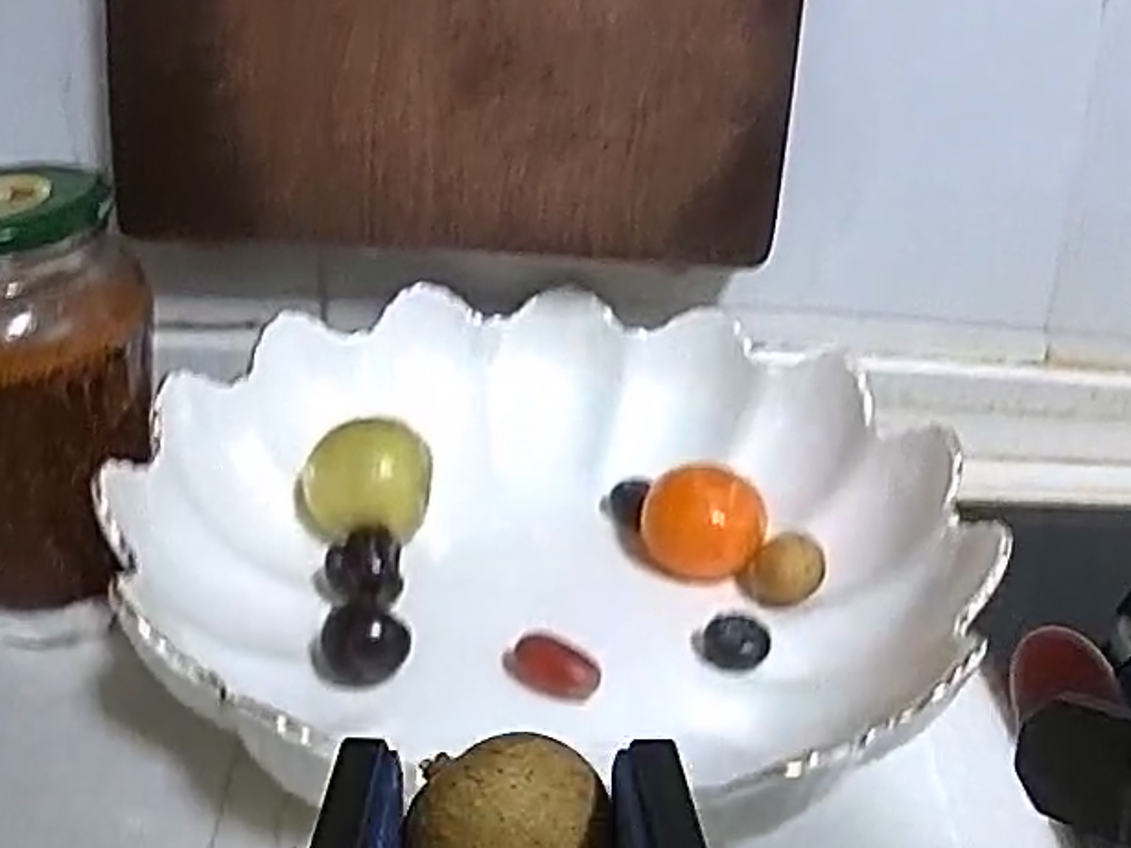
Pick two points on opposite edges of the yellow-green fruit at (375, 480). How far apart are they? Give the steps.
Actual span ≈ 4.8 cm
Edge pixels: (297, 480), (431, 480)
Apparent span = 431 - 297 = 134 px
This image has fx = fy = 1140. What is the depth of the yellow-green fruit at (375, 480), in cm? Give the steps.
Distance from the camera = focal length * actual span / apparent span = 1140 * 4.8 / 134 = 40.8 cm
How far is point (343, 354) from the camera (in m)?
0.443
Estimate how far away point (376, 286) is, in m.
0.485
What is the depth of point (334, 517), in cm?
39.7
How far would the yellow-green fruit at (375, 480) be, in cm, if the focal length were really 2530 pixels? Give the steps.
Distance from the camera = focal length * actual span / apparent span = 2530 * 4.8 / 134 = 90.6 cm
